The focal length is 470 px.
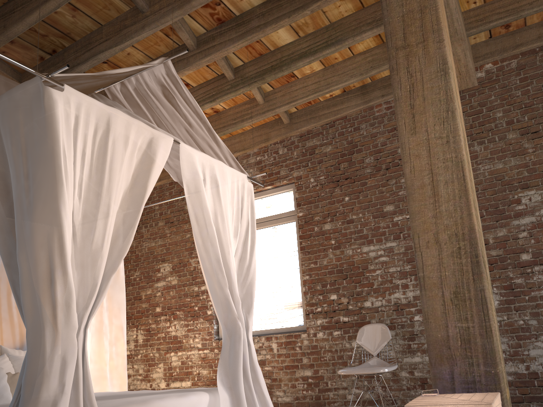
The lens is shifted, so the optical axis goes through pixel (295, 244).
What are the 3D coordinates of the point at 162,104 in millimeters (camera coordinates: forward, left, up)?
(3390, 963, 1010)

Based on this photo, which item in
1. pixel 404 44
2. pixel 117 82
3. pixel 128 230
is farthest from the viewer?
pixel 117 82

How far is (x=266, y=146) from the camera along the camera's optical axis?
5.91m

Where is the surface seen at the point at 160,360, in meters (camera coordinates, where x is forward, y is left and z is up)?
(6.18, 1.77, -1.54)

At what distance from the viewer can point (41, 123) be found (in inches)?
86.7

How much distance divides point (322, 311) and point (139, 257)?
2.97 metres

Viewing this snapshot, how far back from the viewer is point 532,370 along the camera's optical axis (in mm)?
4180

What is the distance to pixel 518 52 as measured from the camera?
4627 mm

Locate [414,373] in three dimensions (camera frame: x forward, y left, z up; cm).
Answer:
(464, -120, -129)

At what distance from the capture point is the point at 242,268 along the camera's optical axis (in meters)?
3.49

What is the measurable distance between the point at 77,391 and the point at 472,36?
4662 mm

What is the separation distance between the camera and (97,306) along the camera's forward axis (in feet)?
7.43

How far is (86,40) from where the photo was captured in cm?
401

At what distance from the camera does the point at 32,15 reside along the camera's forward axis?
11.1ft

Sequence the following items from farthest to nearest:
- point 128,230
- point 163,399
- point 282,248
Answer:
point 282,248 → point 163,399 → point 128,230

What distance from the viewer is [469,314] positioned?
2031 mm

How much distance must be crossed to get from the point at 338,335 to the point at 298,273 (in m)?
0.90

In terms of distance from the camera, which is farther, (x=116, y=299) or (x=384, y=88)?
(x=384, y=88)

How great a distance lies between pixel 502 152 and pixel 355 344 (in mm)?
2432

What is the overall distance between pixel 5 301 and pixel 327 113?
383 cm

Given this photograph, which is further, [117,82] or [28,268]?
[117,82]

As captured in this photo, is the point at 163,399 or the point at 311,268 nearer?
the point at 163,399

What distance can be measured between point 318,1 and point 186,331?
418 cm
